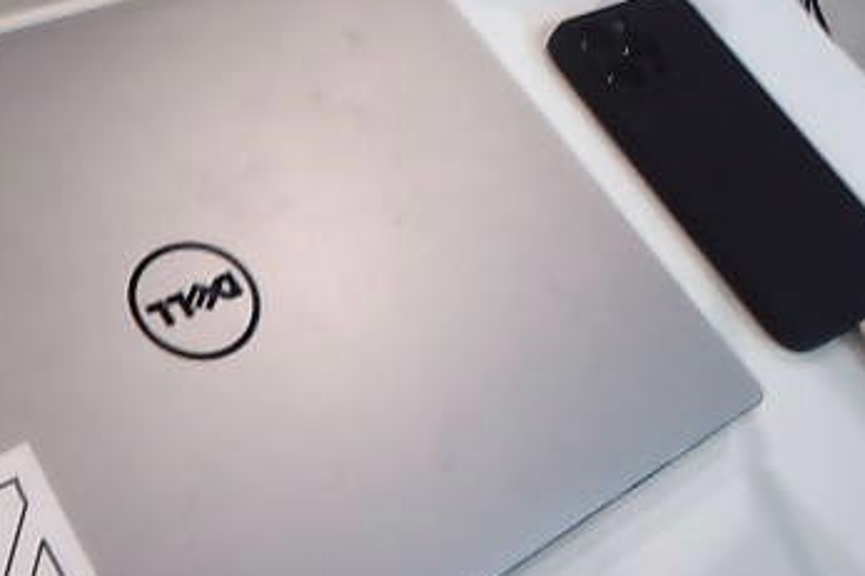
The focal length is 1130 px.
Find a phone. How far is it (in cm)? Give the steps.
Location: (766, 208)
Endpoints: (608, 9), (857, 320)
Size in pixels = sqrt((857 - 608)^2 + (320 - 9)^2) = 398 px
True size: about 15.9 cm
Distance = focal length * true size / size in pixels = 1130 * 15.9 / 398 = 45.1 cm
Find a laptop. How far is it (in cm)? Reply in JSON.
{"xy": [240, 243], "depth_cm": 35.5}
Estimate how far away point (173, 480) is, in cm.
30.7
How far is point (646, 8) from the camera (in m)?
0.49
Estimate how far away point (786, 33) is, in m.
0.52
